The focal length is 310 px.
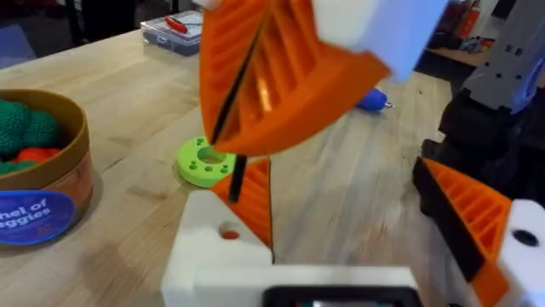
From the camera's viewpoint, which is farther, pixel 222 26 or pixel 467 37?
pixel 467 37

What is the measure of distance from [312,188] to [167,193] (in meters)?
0.187

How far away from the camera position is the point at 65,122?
31.7 cm

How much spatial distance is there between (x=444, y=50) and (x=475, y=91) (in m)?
1.514

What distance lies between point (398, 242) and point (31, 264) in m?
0.376

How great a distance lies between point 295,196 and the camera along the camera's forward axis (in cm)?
40.0

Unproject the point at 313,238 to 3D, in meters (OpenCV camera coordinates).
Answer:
(0.050, 0.092, 0.352)

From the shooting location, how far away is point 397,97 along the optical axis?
0.710 metres

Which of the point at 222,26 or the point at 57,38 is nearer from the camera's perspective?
the point at 222,26

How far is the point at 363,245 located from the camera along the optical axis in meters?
0.356

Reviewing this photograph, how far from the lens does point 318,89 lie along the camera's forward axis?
0.322ft

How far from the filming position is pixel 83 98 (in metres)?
0.493

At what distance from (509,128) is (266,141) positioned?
1.309 feet

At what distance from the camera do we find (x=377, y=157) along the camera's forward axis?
1.654ft

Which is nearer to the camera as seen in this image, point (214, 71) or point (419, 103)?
point (214, 71)

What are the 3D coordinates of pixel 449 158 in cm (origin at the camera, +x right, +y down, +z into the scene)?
(25.2, 0.2, 43.6)

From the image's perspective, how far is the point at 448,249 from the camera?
0.373 meters
